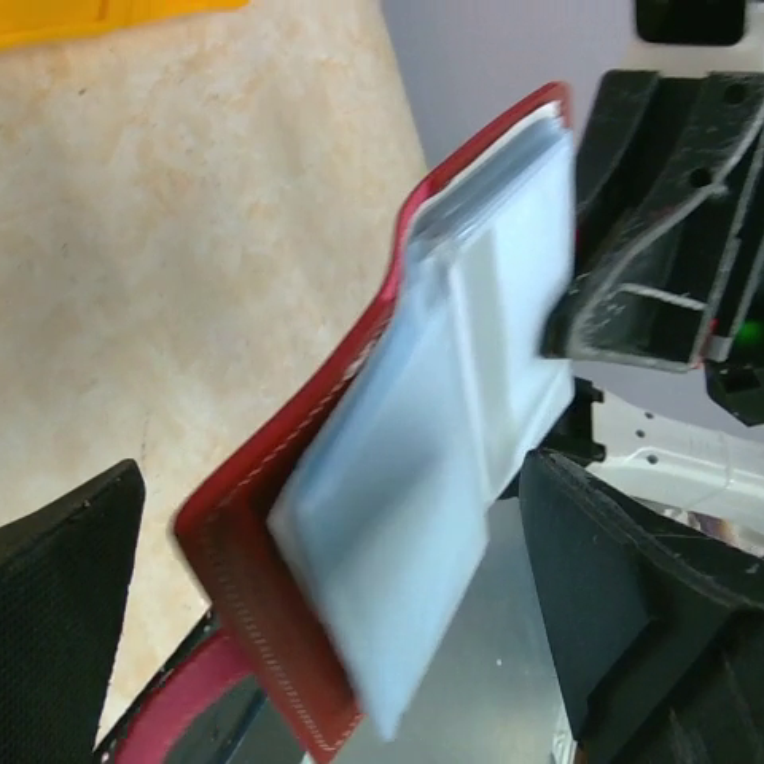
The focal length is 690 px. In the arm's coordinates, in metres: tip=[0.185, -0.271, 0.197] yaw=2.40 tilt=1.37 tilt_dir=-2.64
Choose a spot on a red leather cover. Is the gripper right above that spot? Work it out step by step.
Red leather cover: at (229, 549)
Going straight down, the gripper lands at: (342, 471)
Gap right in the image ≈ -0.036 m
Gap up in the image ≈ -0.019 m
Image right, in the arm's axes = (cos(yaw), sin(yaw)) = (cos(2.40), sin(2.40)) = (-0.737, 0.675)
Image up, in the arm's axes = (-sin(yaw), cos(yaw)) = (-0.675, -0.737)
Move = gap right · image right + gap up · image up = -0.036 · (-0.737, 0.675) + (-0.019) · (-0.675, -0.737) = (0.039, -0.010) m
Goal = tip + move = (0.185, -0.271) + (0.039, -0.010) = (0.224, -0.281) m
Distance to move = √(0.039² + (-0.010)²) = 0.040 m
Lined up (within 0.02 m)? 0.040 ≥ 0.02, so no
